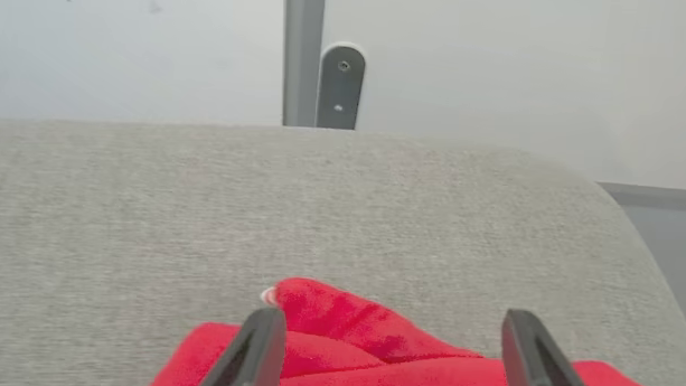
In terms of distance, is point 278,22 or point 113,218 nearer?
point 113,218

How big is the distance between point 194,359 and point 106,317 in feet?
0.24

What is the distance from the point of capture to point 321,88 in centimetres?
60.9

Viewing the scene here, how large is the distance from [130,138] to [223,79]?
229 mm

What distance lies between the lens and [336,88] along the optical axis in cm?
61.4

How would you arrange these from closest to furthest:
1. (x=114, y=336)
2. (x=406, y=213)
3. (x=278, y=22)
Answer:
(x=114, y=336), (x=406, y=213), (x=278, y=22)

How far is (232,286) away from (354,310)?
0.07m

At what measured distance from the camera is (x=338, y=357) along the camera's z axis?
0.19m

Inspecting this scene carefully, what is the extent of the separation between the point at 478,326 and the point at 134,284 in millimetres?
159

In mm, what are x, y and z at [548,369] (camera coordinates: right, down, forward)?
(34, 30, 87)

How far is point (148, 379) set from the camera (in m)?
0.22

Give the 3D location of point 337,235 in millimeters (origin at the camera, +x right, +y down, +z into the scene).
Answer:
(-3, 22, 285)

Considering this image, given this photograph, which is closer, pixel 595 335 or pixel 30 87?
pixel 595 335

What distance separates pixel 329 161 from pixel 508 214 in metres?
0.11

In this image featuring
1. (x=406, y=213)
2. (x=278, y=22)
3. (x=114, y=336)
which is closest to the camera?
(x=114, y=336)

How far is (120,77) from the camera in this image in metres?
0.52

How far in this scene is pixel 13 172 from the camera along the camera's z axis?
0.947 ft

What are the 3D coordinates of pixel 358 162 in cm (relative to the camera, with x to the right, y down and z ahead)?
(1.0, -1.8, 33.0)

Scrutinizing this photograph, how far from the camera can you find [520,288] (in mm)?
279

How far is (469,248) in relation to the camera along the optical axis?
0.29m

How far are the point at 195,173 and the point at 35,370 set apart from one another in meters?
0.12

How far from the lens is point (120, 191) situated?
0.29 metres

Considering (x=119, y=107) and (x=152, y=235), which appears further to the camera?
(x=119, y=107)
